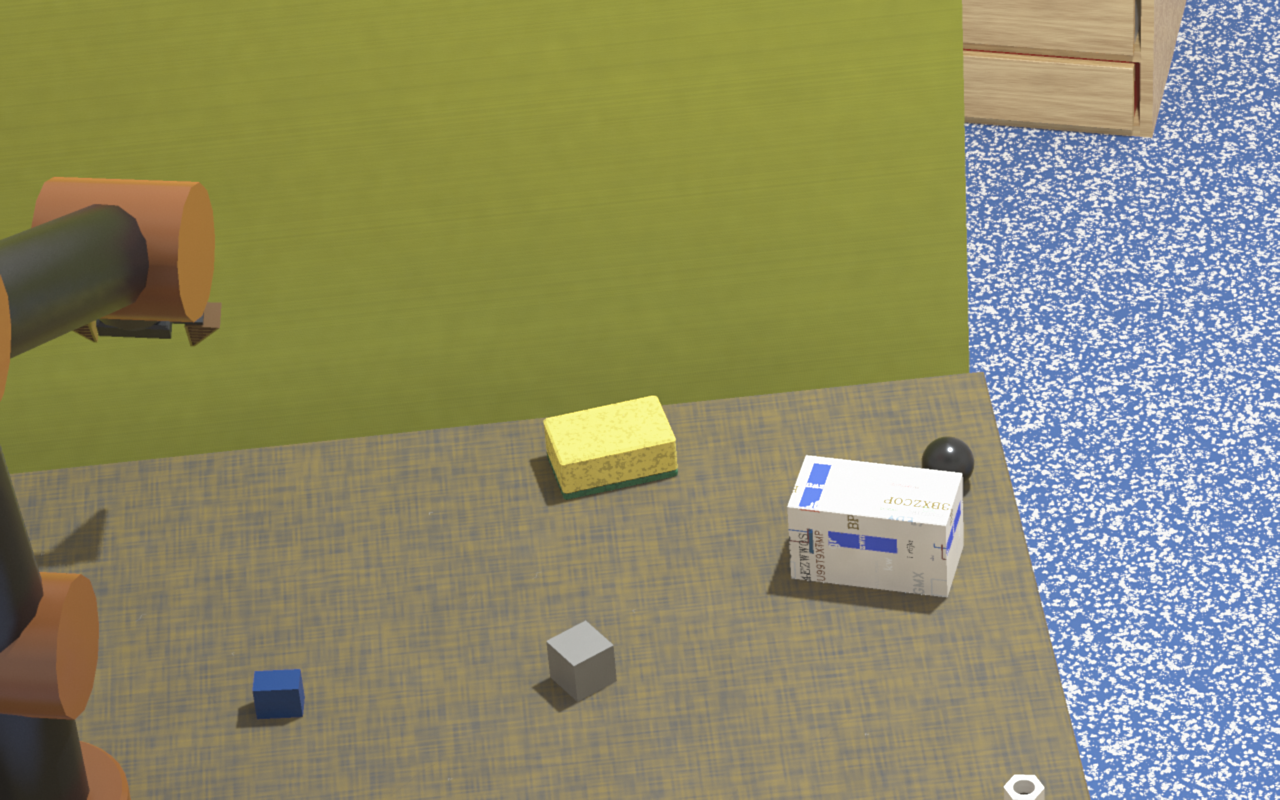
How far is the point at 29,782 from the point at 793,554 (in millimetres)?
634

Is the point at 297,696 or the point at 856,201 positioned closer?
the point at 297,696

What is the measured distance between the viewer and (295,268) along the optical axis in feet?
11.519

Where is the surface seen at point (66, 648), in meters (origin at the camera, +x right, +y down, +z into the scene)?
(-0.409, 0.177, 2.924)

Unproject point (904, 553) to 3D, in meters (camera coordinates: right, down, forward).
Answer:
(0.206, 0.120, 3.199)

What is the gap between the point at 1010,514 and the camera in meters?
3.291

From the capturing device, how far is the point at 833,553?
3218mm

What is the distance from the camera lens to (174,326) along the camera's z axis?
3538 millimetres

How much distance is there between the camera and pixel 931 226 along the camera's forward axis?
3542 millimetres

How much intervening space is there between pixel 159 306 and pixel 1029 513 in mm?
1599

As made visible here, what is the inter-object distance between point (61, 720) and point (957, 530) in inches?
28.55

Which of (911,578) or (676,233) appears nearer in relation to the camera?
(911,578)

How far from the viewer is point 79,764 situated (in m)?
3.027

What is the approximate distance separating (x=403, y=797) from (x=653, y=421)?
43.4cm

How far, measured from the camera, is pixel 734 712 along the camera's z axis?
312.9 cm

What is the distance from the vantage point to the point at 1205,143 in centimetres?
495.1

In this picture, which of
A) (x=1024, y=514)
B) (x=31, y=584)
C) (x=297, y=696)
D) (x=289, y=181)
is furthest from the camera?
(x=1024, y=514)
